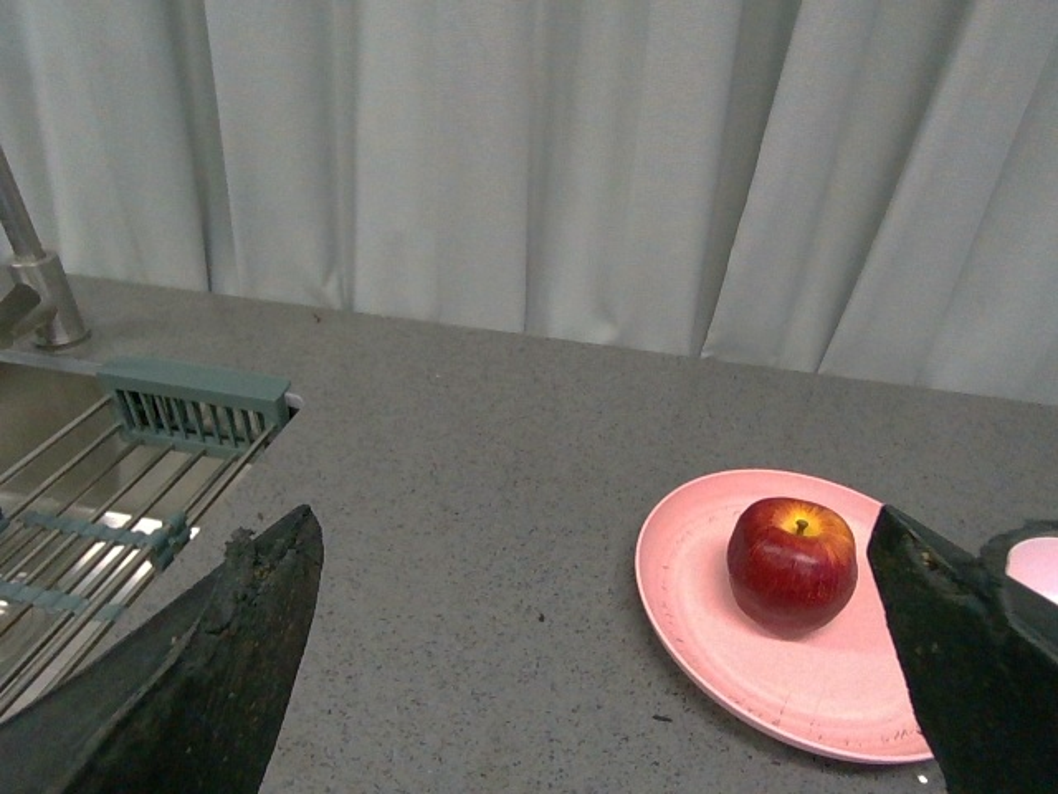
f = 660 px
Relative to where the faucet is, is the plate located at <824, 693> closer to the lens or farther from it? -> Closer
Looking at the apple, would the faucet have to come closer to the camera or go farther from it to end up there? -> Closer
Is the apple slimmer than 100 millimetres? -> Yes
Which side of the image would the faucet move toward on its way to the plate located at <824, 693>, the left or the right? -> Right
